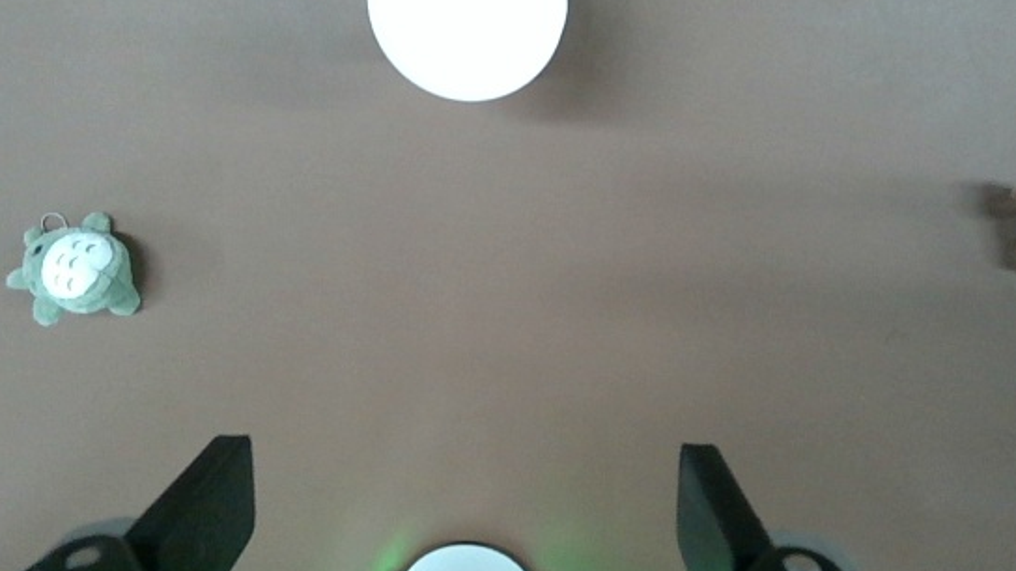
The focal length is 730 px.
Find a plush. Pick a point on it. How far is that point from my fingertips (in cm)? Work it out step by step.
Where the fingertips would meet: pixel (466, 484), depth ≈ 16.4 cm
Plush: pixel (77, 269), depth ≈ 62.8 cm
Ahead = object depth - fingertip depth = 62.8 - 16.4 = 46.4 cm
Right of the fingertips ≈ -36.9 cm
Down from the fingertips ≈ -1.1 cm
Distance = sqrt(ahead^2 + right^2 + down^2) = sqrt(46.4^2 + (-36.9)^2 + (-1.1)^2) = 59.3 cm
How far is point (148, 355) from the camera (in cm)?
71.1
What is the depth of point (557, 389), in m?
0.71
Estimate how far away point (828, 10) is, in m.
0.63
